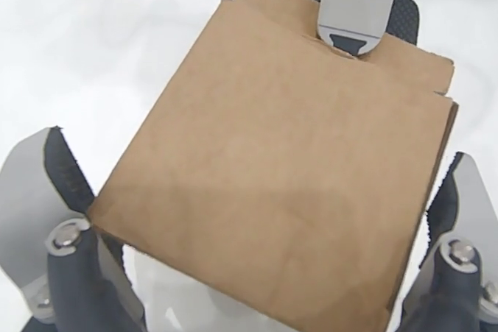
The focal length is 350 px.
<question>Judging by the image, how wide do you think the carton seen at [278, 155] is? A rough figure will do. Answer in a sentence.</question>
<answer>The true width of the carton seen at [278, 155] is 9 cm.</answer>
